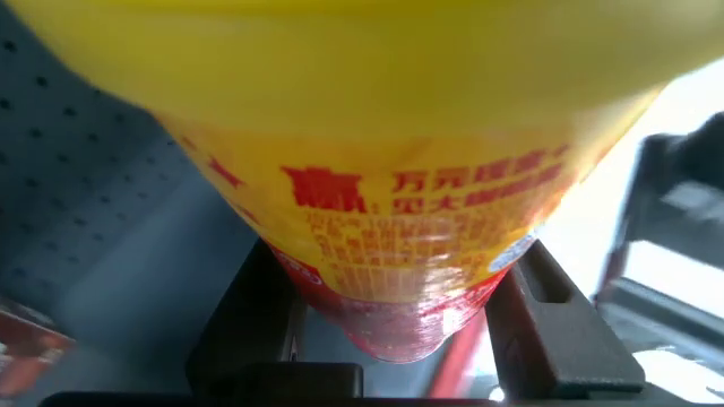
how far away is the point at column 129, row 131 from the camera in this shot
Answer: 30.3 cm
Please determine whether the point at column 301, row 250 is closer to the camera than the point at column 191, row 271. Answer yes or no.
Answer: yes
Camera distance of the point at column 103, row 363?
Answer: 26.8 cm
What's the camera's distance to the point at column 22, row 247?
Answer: 26.7 cm
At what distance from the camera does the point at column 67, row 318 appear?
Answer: 28.7 cm
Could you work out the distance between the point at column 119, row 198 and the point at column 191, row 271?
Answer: 9.2 cm
